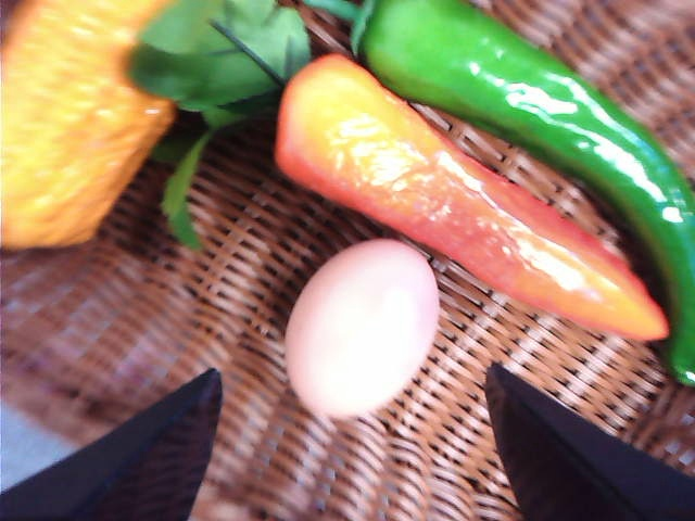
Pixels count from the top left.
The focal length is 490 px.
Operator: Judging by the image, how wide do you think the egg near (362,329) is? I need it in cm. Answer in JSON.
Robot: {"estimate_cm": 4.3}
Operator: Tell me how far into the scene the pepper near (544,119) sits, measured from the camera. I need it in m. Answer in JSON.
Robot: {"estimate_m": 0.137}
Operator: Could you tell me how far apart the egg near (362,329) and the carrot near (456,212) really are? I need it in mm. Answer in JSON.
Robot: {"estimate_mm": 44}
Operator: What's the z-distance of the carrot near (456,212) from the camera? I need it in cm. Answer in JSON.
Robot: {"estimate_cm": 14.1}
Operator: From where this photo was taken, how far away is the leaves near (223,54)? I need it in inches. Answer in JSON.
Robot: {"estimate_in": 5.3}
